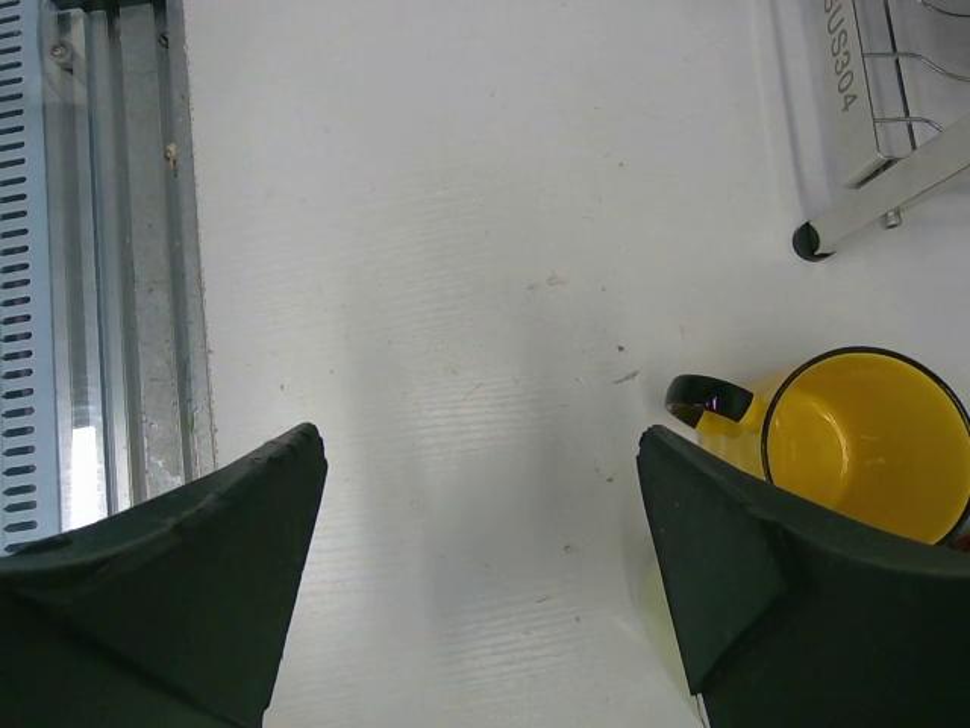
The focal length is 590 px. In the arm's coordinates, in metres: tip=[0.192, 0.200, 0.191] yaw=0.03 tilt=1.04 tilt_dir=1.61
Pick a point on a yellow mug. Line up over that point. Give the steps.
Yellow mug: pixel (860, 431)
Going straight down, the gripper lands at: (490, 452)
Offset right in the picture ≈ 0.190 m
Offset up in the picture ≈ 0.010 m
Picture right, in the arm's axes = (cos(yaw), sin(yaw)) = (cos(0.03), sin(0.03)) = (1.000, 0.030)
Picture up, in the arm's axes = (-sin(yaw), cos(yaw)) = (-0.030, 1.000)
Move = offset right * picture right + offset up * picture up = 0.190 * (1.000, 0.030) + 0.010 * (-0.030, 1.000) = (0.190, 0.016) m
Target = tip + move = (0.192, 0.200) + (0.190, 0.016) = (0.382, 0.216) m
Length of the move = sqrt(0.190^2 + 0.016^2) = 0.191 m
Lined up before moving (within 0.02 m)? 0.191 >= 0.02, so no
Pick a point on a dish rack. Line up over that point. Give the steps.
Dish rack: pixel (898, 150)
Going straight down, the gripper lands at: (490, 452)
Offset right in the picture ≈ 0.190 m
Offset up in the picture ≈ 0.137 m
Picture right, in the arm's axes = (cos(yaw), sin(yaw)) = (cos(0.03), sin(0.03)) = (1.000, 0.030)
Picture up, in the arm's axes = (-sin(yaw), cos(yaw)) = (-0.030, 1.000)
Move = offset right * picture right + offset up * picture up = 0.190 * (1.000, 0.030) + 0.137 * (-0.030, 1.000) = (0.186, 0.143) m
Target = tip + move = (0.192, 0.200) + (0.186, 0.143) = (0.378, 0.343) m
Length of the move = sqrt(0.186^2 + 0.143^2) = 0.235 m
Lined up before moving (within 0.02 m)? 0.235 >= 0.02, so no
